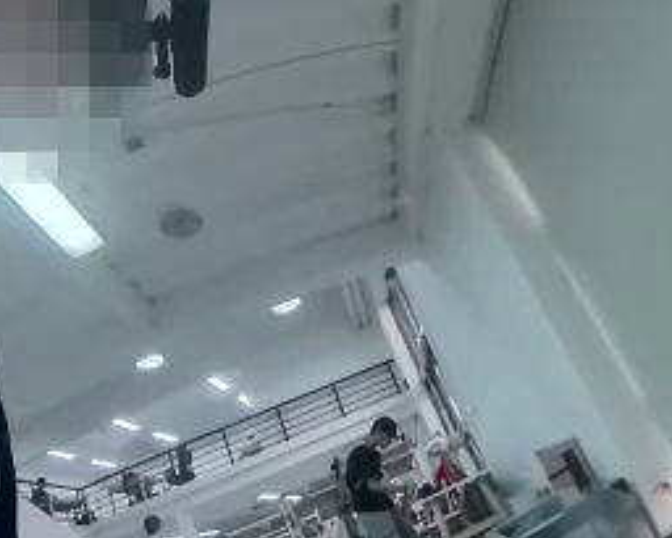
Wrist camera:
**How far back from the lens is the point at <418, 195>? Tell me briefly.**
Approximately 8.2 feet.

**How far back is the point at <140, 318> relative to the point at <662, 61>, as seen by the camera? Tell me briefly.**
Close to 6.2 feet.

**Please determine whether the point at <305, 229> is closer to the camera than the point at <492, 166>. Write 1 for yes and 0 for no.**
0

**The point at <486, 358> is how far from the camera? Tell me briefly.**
Depth: 7.0 feet.

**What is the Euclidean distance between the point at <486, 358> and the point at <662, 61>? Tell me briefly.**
About 5.8 feet apart.

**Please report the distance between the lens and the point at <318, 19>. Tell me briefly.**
About 5.6 feet from the camera.

